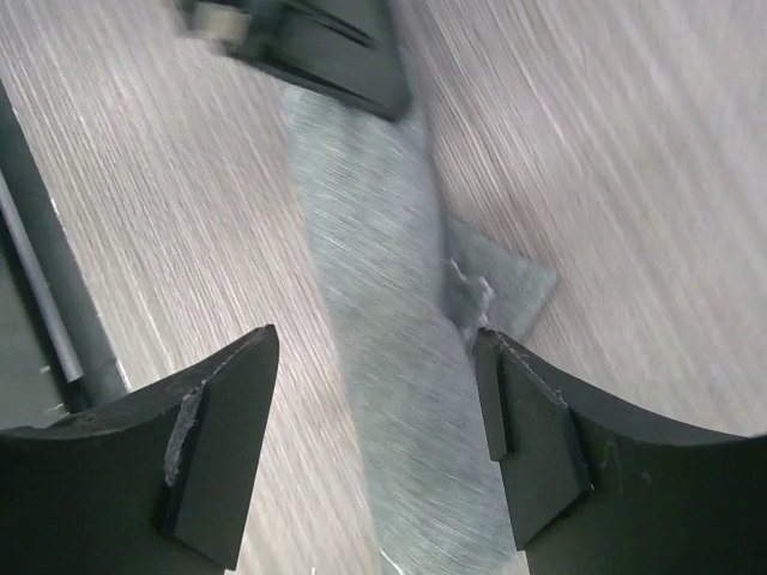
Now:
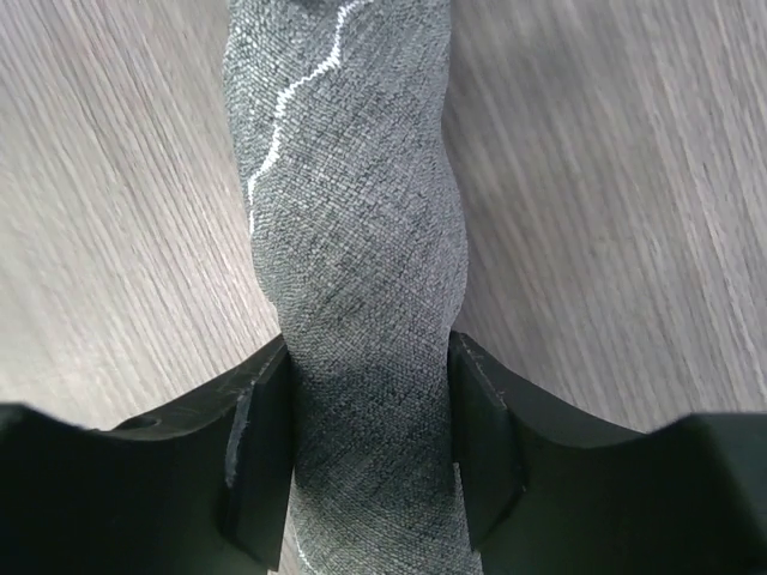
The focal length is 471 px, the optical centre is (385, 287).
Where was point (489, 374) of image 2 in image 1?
on the gripper
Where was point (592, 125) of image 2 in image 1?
[681, 143]
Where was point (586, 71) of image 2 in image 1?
[673, 112]
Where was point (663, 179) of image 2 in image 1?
[732, 173]
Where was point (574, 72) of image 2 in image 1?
[666, 114]
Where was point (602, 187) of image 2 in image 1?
[693, 181]
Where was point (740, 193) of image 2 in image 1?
out of view
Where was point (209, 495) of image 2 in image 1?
on the gripper
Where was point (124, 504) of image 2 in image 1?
on the gripper
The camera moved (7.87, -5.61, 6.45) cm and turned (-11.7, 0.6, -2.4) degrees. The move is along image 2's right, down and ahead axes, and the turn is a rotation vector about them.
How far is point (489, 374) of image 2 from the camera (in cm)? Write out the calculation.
Same point in image 1: it moves with the camera, so can't triangulate
Estimated depth ≈ 10.4 cm
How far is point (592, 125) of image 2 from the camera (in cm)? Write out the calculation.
Same point in image 1: (681, 143)
Lens distortion: small
With the camera's turn undone = (681, 143) rotated by (11.7, -0.6, 2.4) degrees = (708, 45)
Parallax in x = 708 - 592 = 116 px
Pixels from centre = 708 - 385 = 323 px
Depth = (focal length * move right - pixels from centre * move ahead) / parallax = (471 * 7.87 - 323 * 6.45) / 116 = (3706.77 - 2083.35) / 116 = 1623.42 / 116 = 14.0 cm
